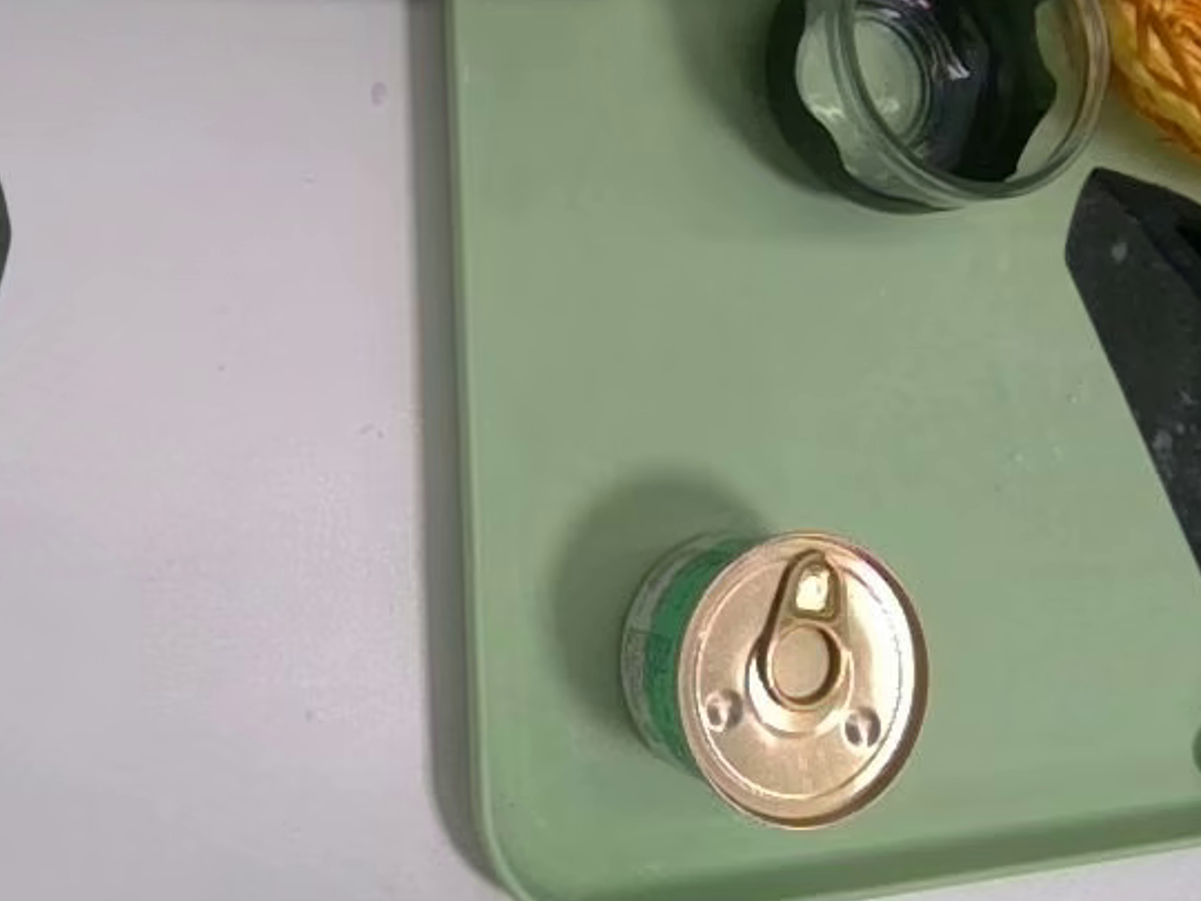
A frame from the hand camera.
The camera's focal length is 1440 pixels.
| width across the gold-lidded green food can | 7 cm |
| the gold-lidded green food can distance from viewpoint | 32 cm |
